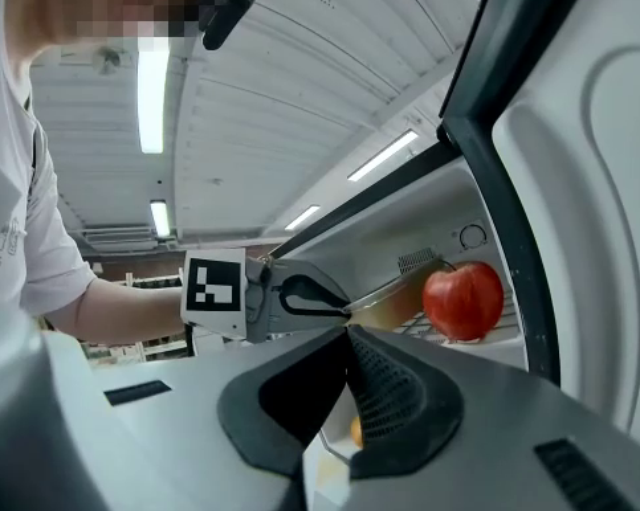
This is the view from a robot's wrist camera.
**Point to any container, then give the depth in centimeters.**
[390, 302], 21 centimetres

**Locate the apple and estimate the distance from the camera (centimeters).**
[463, 299], 14 centimetres

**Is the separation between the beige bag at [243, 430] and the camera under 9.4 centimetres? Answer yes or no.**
can't see any beige bag

